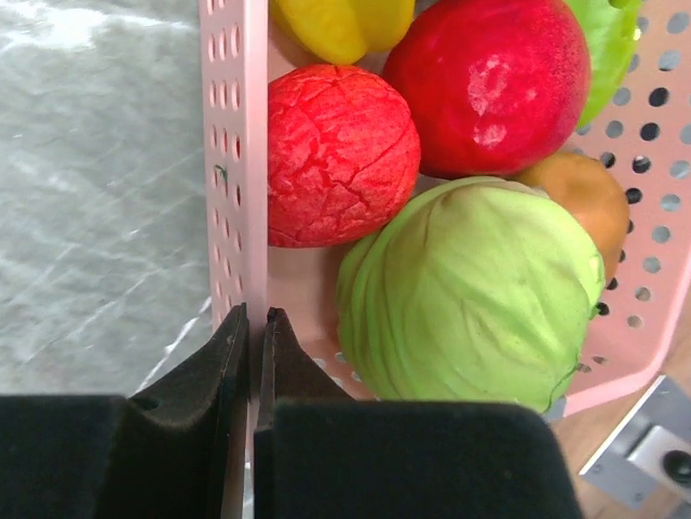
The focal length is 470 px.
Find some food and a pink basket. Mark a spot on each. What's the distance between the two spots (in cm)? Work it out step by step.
Food: at (343, 137), depth ≈ 15.1 cm
Pink basket: at (671, 94), depth ≈ 19.2 cm
Difference across the image ≈ 14.5 cm
Depth difference = 19.2 - 15.1 = 4.1 cm
Total distance = sqrt(difference across the image^2 + depth difference^2) = sqrt(14.5^2 + 4.1^2) = 15.1 cm
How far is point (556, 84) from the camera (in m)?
0.158
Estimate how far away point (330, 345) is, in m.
0.228
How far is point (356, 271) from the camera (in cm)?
18.7
